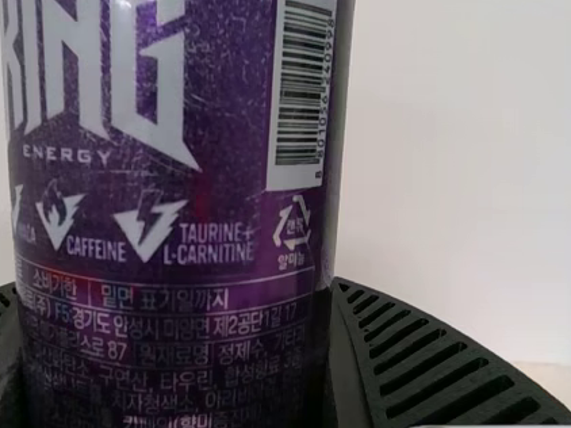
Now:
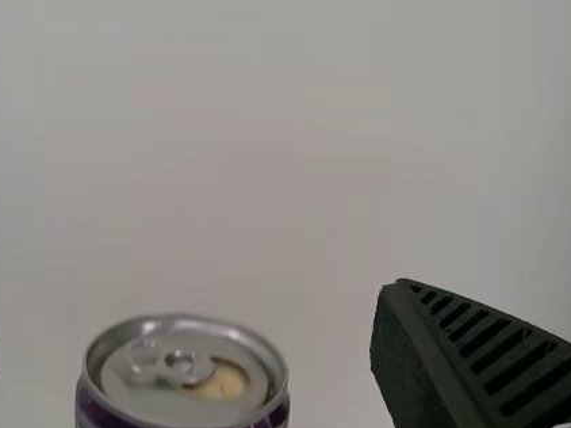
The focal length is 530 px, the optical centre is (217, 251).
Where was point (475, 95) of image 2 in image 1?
out of view
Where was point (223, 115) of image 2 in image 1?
out of view
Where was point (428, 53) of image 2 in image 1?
out of view
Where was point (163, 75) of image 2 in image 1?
out of view
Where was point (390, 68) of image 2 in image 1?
out of view
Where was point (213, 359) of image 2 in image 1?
out of view
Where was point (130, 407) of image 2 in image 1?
out of view
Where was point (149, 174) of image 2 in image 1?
out of view
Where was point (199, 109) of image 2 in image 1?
out of view
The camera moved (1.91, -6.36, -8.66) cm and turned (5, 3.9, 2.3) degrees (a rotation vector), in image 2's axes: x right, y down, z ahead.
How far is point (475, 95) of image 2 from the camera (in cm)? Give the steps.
Same point in image 1: out of view, so can't triangulate
Depth ≈ 27.1 cm
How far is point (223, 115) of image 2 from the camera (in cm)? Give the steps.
Same point in image 1: out of view, so can't triangulate
Depth ≈ 25.7 cm
